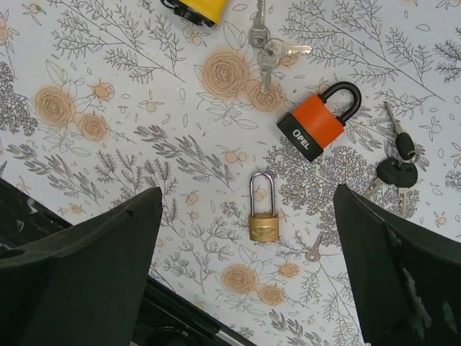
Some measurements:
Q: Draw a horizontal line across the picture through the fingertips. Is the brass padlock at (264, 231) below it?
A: Yes
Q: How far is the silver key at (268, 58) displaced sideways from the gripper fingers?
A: Right by 0.016 m
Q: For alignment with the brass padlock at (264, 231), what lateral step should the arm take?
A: Right by 0.014 m
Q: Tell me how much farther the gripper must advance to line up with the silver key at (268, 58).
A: 0.160 m
